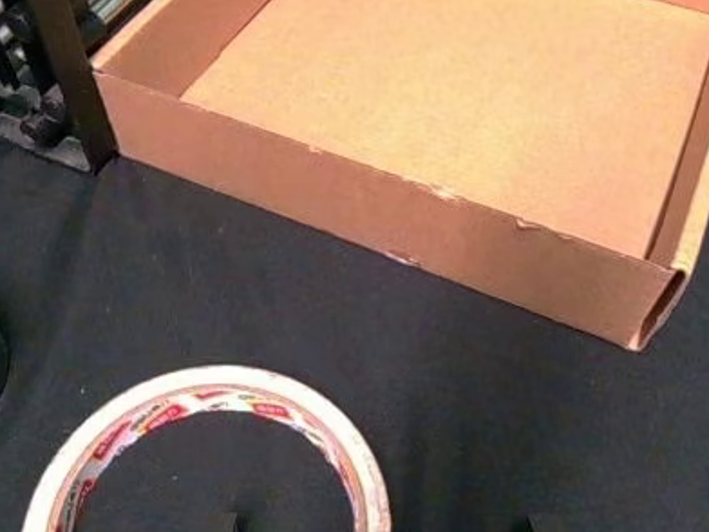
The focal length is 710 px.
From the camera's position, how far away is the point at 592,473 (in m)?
0.194

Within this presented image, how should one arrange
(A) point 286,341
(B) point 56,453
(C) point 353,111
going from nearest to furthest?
(B) point 56,453
(A) point 286,341
(C) point 353,111

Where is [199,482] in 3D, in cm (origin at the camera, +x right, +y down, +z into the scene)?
(-4.2, 5.9, 19.2)

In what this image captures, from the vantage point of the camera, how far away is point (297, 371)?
0.213 metres

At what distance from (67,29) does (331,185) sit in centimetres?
9.6

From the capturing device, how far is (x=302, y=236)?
0.246 m

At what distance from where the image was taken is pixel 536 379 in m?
0.212

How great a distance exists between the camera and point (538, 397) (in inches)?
8.20

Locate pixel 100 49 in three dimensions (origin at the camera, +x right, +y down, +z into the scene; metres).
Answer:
(-0.086, -0.073, 0.247)

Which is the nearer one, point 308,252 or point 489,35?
point 308,252

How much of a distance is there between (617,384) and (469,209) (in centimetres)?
6.9

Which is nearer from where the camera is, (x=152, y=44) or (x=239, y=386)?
(x=239, y=386)

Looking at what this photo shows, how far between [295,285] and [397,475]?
7.2cm

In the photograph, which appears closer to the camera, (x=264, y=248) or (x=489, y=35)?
(x=264, y=248)

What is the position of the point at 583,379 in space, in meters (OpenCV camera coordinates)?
(0.069, 0.034, 0.212)

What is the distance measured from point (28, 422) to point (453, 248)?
0.448ft

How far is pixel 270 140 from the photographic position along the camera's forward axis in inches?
8.90

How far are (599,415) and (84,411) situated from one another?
150 millimetres

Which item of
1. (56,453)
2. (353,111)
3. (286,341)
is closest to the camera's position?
(56,453)

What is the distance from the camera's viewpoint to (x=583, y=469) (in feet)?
0.637

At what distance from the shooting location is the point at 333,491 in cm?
19.0

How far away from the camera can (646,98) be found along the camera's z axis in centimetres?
29.4
